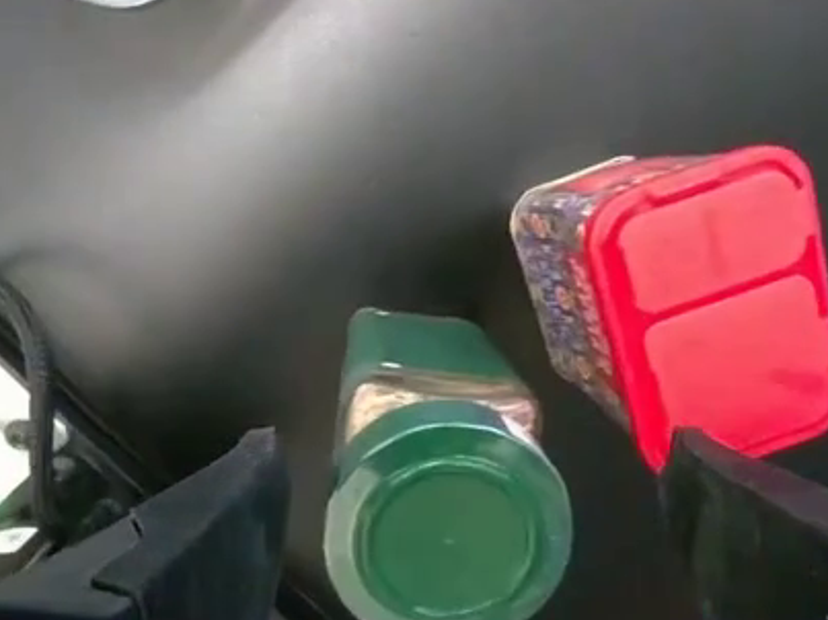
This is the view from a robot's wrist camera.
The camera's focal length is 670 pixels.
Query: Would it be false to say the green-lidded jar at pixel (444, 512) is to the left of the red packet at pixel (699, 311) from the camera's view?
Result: no
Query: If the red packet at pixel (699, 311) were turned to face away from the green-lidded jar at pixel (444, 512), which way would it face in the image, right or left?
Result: right
